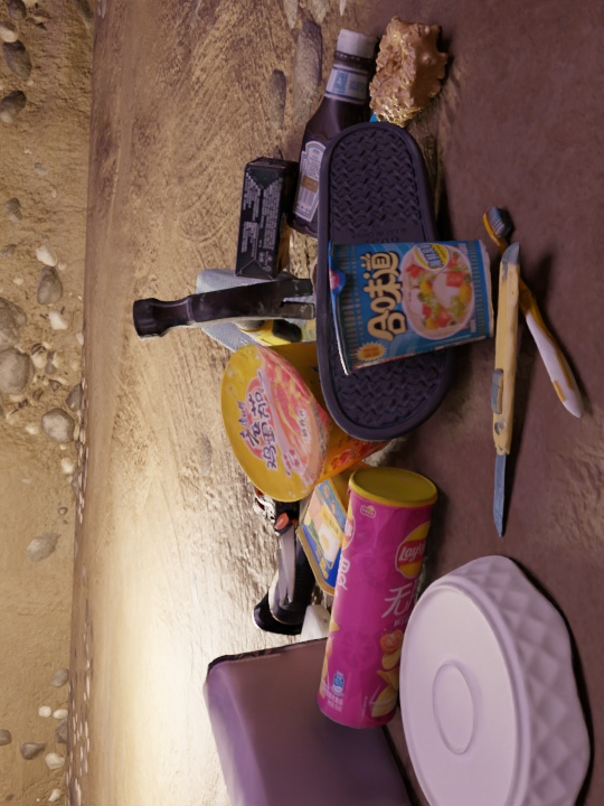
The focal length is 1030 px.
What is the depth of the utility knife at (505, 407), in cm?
71.1
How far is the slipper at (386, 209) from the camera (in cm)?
83.8
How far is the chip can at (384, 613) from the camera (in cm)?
85.5
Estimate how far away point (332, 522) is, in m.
0.905
